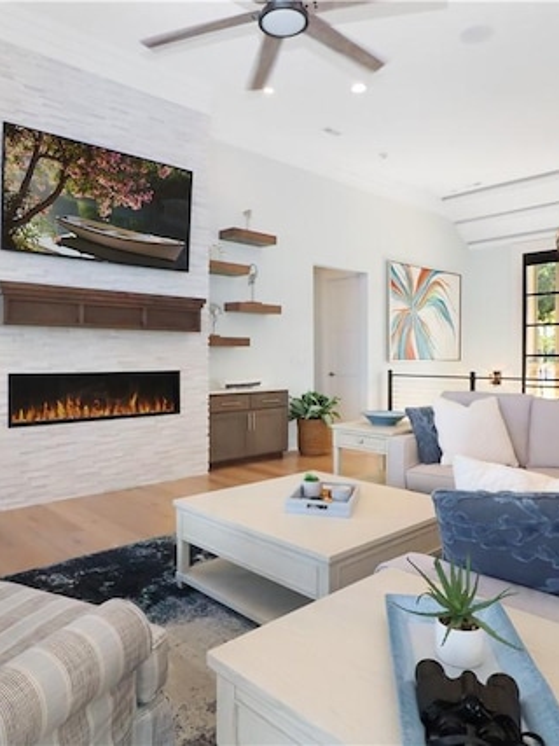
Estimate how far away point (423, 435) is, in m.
3.742
